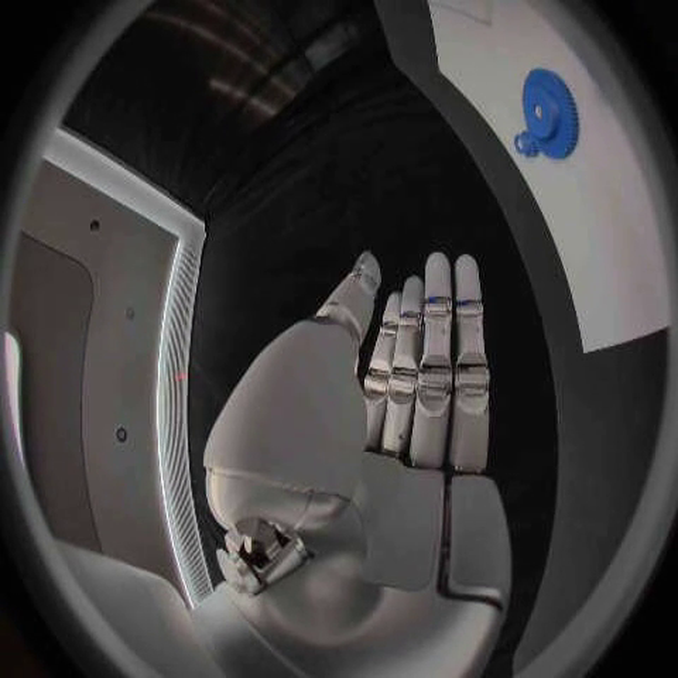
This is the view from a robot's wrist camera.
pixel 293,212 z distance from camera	88 cm
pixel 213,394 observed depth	109 cm
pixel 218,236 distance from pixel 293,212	84 cm
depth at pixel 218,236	126 cm
